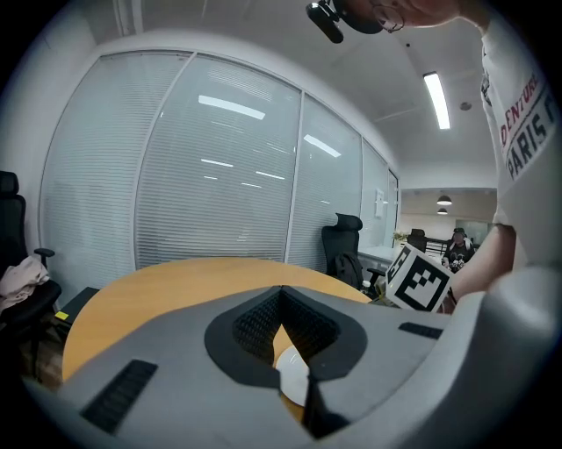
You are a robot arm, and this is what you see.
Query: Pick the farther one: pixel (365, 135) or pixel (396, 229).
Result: Pixel (396, 229).
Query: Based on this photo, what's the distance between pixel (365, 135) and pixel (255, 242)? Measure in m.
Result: 2.19 metres.
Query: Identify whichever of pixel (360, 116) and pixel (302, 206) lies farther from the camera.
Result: Pixel (360, 116).
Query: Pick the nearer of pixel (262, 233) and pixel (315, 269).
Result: Pixel (262, 233).
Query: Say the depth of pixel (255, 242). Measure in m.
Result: 0.93 metres.
